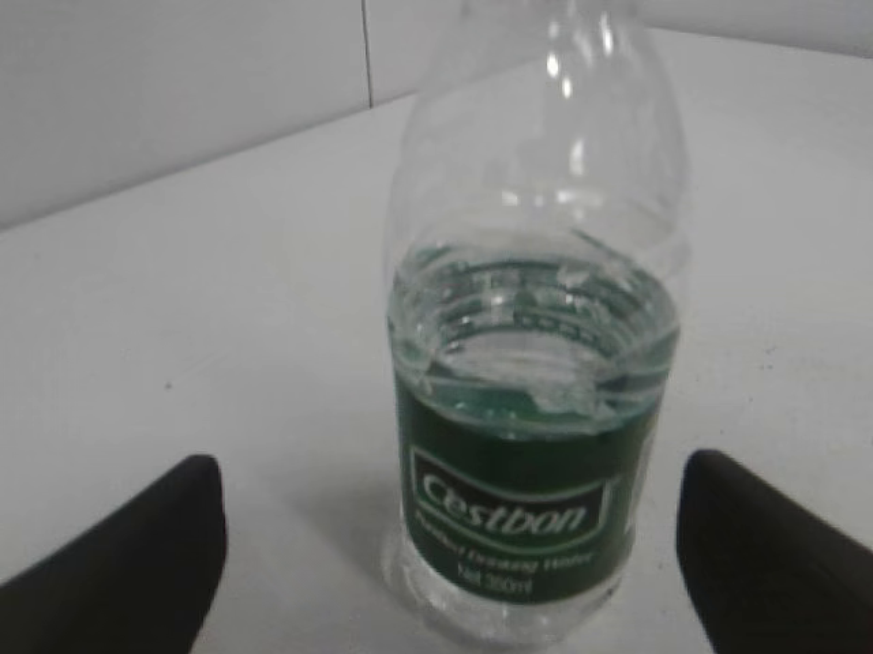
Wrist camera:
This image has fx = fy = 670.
[request] Estimate the distance between the fingertips and the bottle at pixel <531, 450>. Measure in m. Format: JSON
[reply] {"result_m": 0.018}
